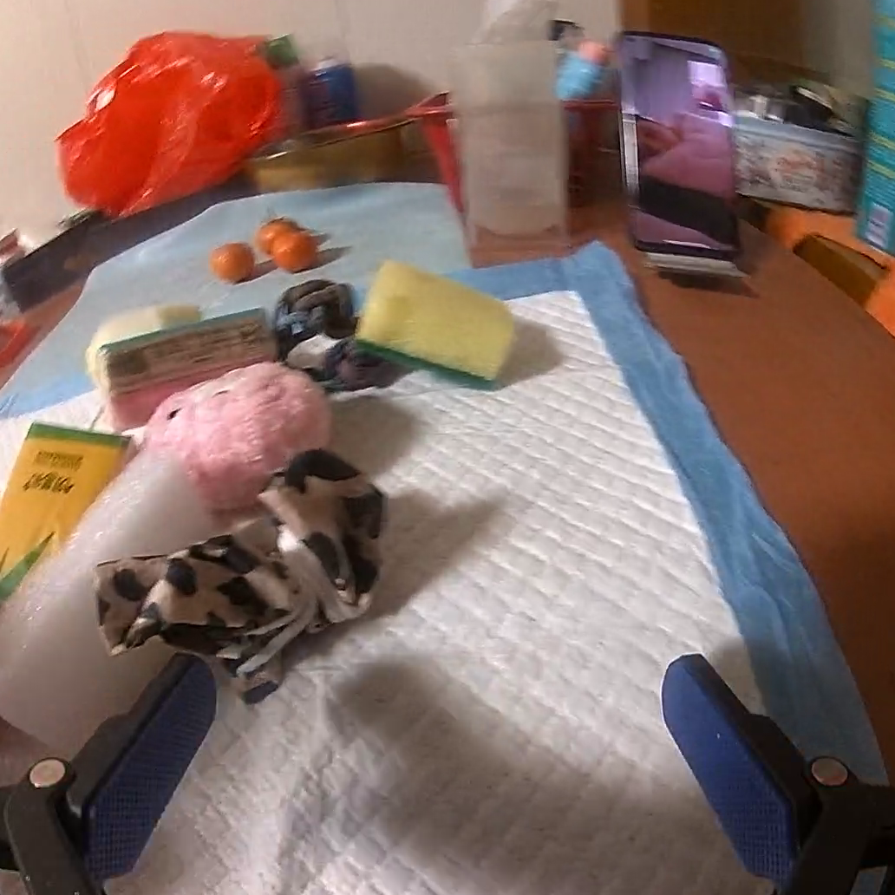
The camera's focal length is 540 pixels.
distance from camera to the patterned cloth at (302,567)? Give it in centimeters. Maybe 13.7 cm.
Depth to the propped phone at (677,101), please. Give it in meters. The camera is 0.242 m from the propped phone at (677,101).
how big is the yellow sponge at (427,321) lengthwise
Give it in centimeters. I'd put the yellow sponge at (427,321) at 6.0 cm.
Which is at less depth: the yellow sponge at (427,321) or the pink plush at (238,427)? It's the pink plush.
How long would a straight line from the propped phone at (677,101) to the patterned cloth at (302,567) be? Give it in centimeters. Somewhere around 34.4 cm.
